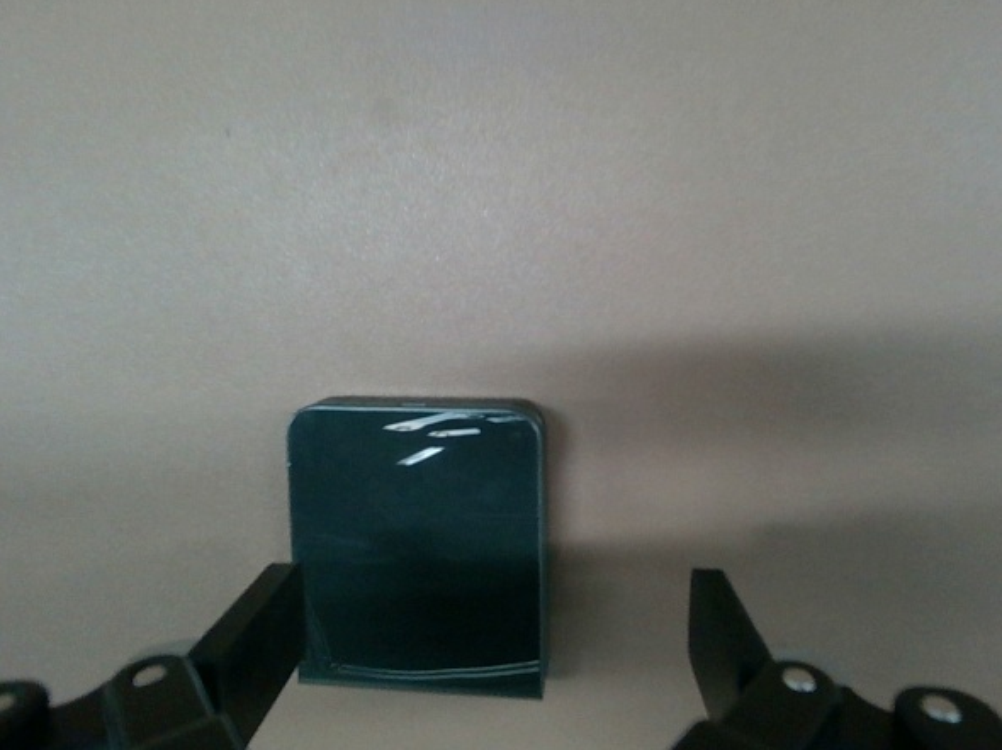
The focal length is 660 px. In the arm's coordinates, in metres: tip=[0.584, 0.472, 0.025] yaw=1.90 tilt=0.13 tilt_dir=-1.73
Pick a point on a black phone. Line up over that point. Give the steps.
Black phone: pixel (425, 548)
Spot straight below the gripper: (513, 558)
Gap right in the picture ≈ -0.026 m
Gap up in the picture ≈ 0.001 m
Picture right, in the arm's axes = (cos(yaw), sin(yaw)) = (cos(1.90), sin(1.90)) = (-0.323, 0.946)
Picture up, in the arm's axes = (-sin(yaw), cos(yaw)) = (-0.946, -0.323)
Move = gap right × picture right + gap up × picture up = -0.026 × (-0.323, 0.946) + 0.001 × (-0.946, -0.323) = (0.007, -0.025) m
New position = tip + move = (0.584, 0.472) + (0.007, -0.025) = (0.591, 0.447) m
Length of the move = √(0.007² + (-0.025)²) = 0.026 m
Already lined up (within 0.02 m)? 0.026 ≥ 0.02, so no
